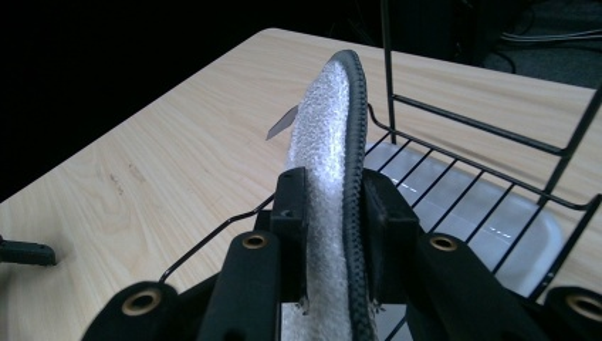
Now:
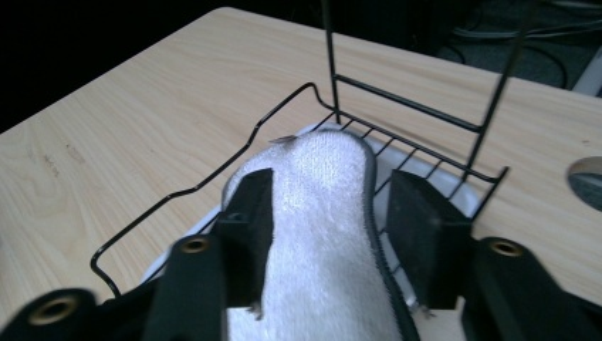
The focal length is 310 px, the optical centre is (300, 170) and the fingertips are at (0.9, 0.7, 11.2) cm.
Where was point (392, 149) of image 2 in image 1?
[456, 172]
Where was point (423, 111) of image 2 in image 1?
[492, 132]
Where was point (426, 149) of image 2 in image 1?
[495, 172]
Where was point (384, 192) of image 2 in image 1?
[449, 218]
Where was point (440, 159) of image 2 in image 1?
[512, 183]
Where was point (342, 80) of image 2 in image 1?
[400, 100]
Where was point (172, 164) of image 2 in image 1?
[226, 183]
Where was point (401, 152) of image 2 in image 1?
[466, 175]
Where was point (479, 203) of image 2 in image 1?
[566, 234]
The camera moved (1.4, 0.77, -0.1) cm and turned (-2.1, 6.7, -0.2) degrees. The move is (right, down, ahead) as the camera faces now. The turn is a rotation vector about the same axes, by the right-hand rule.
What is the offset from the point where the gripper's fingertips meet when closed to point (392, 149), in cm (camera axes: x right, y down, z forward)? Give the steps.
Match in image 1: (456, 172)
Lens distortion: small
With the camera's turn undone = (456, 172) rotated by (2.1, -6.7, 0.2) degrees = (413, 161)
Disparity in x = 413 − 392 = 21 px
Pixels from centre = 413 − 300 = 113 px
Depth = (focal length × move right − pixels from centre × move ahead) / disparity = (310 × 1.4 − 113 × (-0.1)) / 21 = (434 − (-11.3)) / 21 = 445.3 / 21 = 21.2 cm
Right of the camera = (x − centre x) × depth / focal length = (392 − 300) × 21.2 / 310 = 6.3 cm
Down from the camera = (y − centre y) × depth / focal length = (149 − 170) × 21.2 / 310 = -1.4 cm
Offset = (right, down, depth) − fingertips = (6.3, -1.4, 21.2) − (0.9, 0.7, 11.2) = (5.4, -2.1, 10.0) cm
If I closed now, would that point be between the fingertips? no
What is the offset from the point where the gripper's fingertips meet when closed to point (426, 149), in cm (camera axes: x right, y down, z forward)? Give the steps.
Match in image 1: (495, 172)
Lens distortion: small
With the camera's turn undone = (495, 172) rotated by (2.1, -6.7, 0.2) degrees = (448, 161)
Disparity in x = 448 − 426 = 22 px
Pixels from centre = 448 − 300 = 148 px
Depth = (focal length × move right − pixels from centre × move ahead) / disparity = (310 × 1.4 − 148 × (-0.1)) / 22 = (434 − (-14.8)) / 22 = 448.8 / 22 = 20.4 cm
Right of the camera = (x − centre x) × depth / focal length = (426 − 300) × 20.4 / 310 = 8.3 cm
Down from the camera = (y − centre y) × depth / focal length = (149 − 170) × 20.4 / 310 = -1.4 cm
Offset = (right, down, depth) − fingertips = (8.3, -1.4, 20.4) − (0.9, 0.7, 11.2) = (7.4, -2.1, 9.2) cm
If I closed now, would that point be between the fingertips? no
